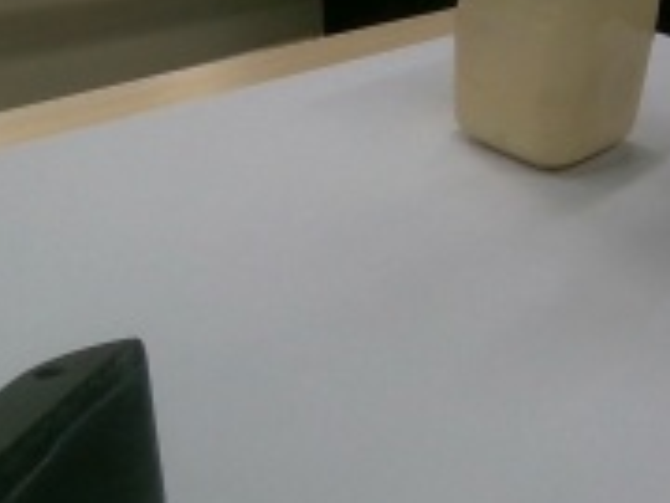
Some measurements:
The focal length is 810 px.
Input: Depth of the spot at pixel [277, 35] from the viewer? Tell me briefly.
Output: Approximately 185.7 cm.
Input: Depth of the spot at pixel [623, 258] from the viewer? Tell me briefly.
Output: Approximately 33.6 cm.
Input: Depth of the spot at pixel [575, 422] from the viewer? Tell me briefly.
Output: Approximately 25.2 cm.
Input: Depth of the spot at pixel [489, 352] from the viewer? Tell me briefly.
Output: Approximately 28.6 cm.
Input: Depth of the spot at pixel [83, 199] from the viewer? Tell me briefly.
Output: Approximately 38.7 cm.
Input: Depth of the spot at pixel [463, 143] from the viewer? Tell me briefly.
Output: Approximately 43.9 cm.
